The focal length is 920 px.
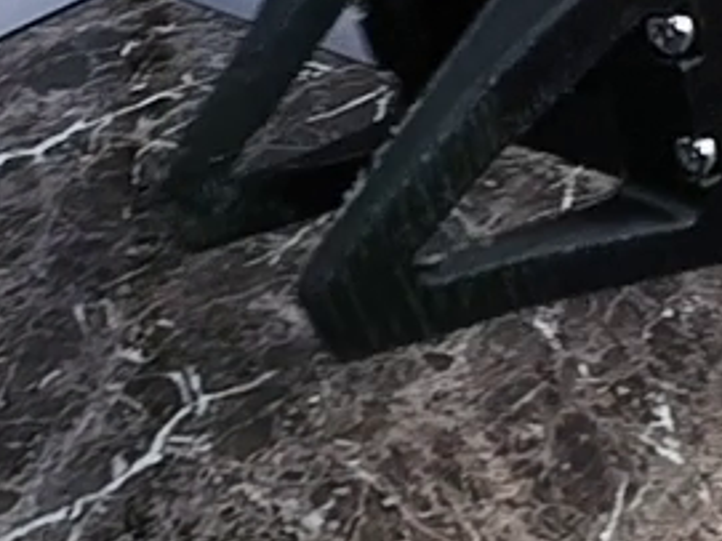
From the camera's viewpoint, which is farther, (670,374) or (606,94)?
(670,374)

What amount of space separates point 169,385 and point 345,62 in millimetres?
399

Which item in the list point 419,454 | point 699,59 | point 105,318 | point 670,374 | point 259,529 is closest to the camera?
point 699,59

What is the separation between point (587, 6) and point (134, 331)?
41.7 centimetres

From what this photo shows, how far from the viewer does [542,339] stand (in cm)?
53.8

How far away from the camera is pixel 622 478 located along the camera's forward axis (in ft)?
1.523

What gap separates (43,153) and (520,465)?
38.4 cm

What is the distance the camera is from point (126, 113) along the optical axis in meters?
0.664

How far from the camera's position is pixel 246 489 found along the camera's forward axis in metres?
0.426

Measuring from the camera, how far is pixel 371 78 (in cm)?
76.0

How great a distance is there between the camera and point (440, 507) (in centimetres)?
43.4

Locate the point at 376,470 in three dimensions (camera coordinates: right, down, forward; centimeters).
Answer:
(0.8, 9.9, 44.7)

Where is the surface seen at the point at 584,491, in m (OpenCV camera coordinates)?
(0.116, 0.114, 0.454)

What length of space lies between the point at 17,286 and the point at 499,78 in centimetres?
44.7

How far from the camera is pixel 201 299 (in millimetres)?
521

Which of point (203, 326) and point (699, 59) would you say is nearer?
point (699, 59)

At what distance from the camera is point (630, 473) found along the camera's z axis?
46.9cm

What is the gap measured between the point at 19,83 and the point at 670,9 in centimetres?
64.5

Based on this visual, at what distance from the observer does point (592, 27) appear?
0.113 m

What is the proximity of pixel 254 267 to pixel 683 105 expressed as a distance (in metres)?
0.438

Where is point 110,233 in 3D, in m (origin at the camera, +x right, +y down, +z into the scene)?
(-0.156, -0.023, 0.555)

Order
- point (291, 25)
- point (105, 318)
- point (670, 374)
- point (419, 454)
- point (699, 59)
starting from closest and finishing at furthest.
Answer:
point (699, 59), point (291, 25), point (419, 454), point (105, 318), point (670, 374)
